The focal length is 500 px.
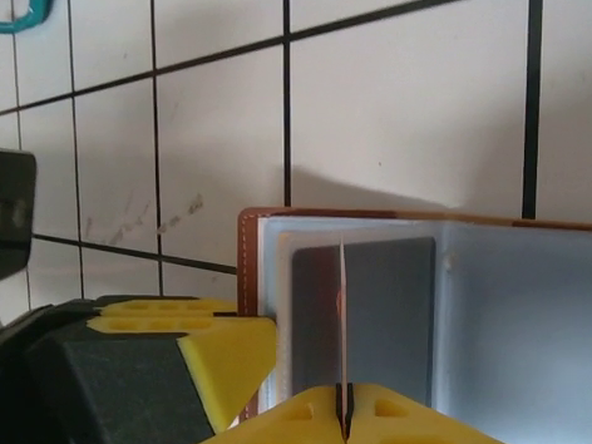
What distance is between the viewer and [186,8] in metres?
0.25

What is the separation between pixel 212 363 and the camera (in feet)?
0.50

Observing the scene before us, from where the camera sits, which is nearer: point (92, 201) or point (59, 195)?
point (92, 201)

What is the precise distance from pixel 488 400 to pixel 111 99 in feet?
0.88

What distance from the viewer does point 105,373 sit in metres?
0.15

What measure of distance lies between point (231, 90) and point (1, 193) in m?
0.10

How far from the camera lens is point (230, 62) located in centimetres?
23.0

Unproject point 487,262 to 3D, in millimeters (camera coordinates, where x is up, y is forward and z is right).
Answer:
(-12, 144, 57)

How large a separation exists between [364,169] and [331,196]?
0.060ft

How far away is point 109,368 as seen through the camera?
0.15 metres

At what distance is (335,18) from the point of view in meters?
0.19

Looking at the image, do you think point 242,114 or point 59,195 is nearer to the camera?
point 242,114

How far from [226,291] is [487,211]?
13.6 cm

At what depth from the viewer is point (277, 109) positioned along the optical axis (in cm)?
21.0

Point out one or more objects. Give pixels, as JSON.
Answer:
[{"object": "red credit card", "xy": [343, 315]}]

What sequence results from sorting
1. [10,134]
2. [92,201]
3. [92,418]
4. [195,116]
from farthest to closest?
[10,134] → [92,201] → [195,116] → [92,418]

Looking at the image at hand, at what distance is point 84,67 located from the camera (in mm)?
328

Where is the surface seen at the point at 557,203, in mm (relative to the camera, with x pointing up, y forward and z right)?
(5, 135, 74)
